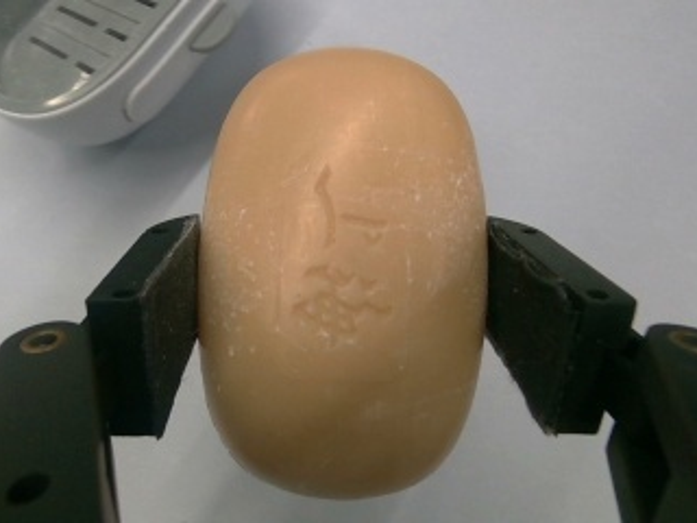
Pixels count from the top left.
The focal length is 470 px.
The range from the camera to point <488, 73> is 206mm.
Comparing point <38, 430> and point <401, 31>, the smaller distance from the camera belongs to point <38, 430>.
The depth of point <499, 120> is 201mm.
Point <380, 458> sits 86mm from the camera.
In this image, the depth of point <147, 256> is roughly 82mm.
